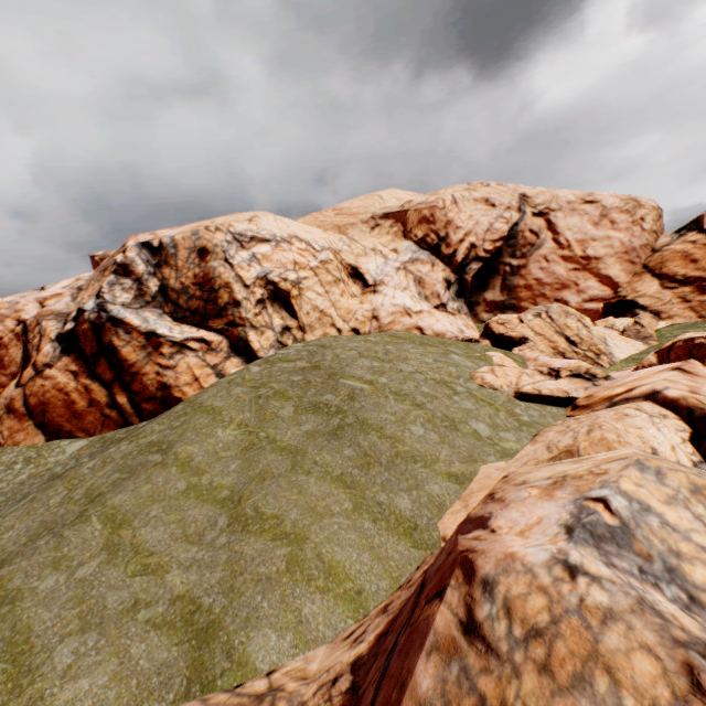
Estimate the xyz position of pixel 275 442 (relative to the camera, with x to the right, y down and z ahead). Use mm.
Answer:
(-3539, 4091, 16062)

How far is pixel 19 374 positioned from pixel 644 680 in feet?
118

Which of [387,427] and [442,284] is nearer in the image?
[387,427]

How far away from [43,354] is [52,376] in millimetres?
1744

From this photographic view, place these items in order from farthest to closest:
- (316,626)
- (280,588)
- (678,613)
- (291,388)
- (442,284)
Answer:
(442,284) → (291,388) → (280,588) → (316,626) → (678,613)

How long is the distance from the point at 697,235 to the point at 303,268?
38.1 metres

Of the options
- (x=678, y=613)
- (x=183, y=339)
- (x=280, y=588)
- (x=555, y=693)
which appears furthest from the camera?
(x=183, y=339)

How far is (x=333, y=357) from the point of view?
2292 cm

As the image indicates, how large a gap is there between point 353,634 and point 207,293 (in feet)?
78.4

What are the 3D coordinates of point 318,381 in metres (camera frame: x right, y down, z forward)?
(-2.04, 1.65, 20.70)

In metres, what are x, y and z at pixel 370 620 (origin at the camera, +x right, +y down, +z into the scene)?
(0.37, 5.74, 7.57)

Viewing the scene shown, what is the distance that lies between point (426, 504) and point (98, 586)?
34.2ft

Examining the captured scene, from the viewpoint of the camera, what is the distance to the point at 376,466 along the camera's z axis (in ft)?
45.9

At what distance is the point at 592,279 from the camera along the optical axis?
37.0 metres

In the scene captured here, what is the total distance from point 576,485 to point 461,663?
2.76 metres

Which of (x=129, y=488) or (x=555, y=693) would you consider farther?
(x=129, y=488)

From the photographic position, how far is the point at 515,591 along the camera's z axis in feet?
11.3

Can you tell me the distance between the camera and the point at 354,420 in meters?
16.6

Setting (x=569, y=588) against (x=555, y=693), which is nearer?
(x=555, y=693)

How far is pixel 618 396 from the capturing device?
53.2ft

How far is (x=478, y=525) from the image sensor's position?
5172 millimetres

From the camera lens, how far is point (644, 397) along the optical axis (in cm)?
1526

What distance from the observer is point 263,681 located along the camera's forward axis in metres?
7.06
